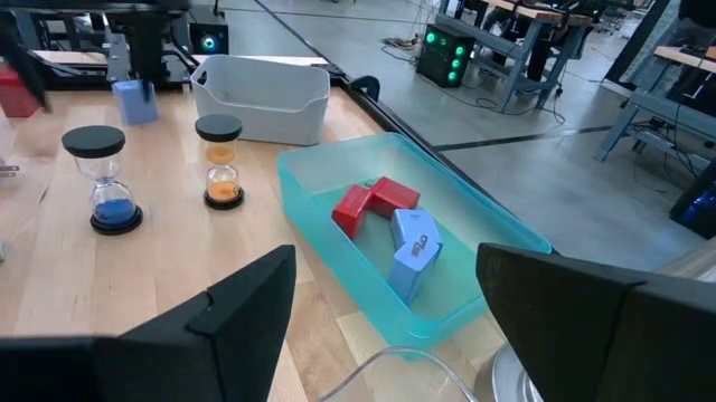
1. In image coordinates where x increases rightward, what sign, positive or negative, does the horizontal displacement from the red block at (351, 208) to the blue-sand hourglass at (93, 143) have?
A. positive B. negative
B
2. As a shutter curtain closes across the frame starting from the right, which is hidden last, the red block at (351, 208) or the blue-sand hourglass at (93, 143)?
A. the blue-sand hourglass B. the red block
A
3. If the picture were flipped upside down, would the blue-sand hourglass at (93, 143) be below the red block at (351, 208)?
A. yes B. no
A
